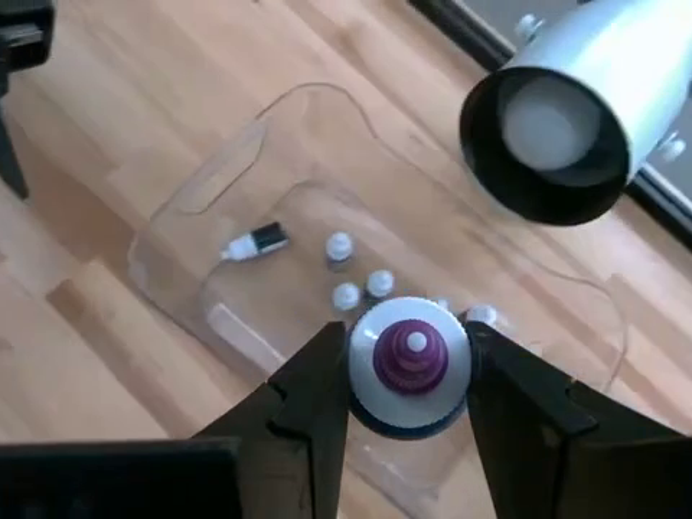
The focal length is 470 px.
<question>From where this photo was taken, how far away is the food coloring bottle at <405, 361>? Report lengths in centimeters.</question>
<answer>8.9 cm</answer>
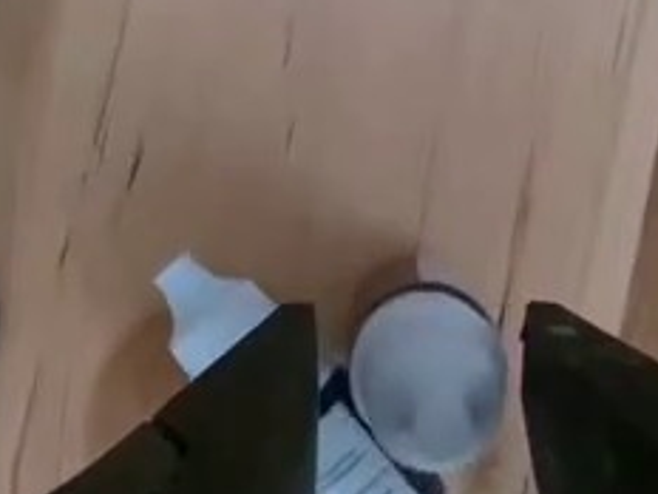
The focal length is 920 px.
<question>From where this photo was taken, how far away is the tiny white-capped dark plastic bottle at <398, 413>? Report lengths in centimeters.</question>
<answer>10.2 cm</answer>
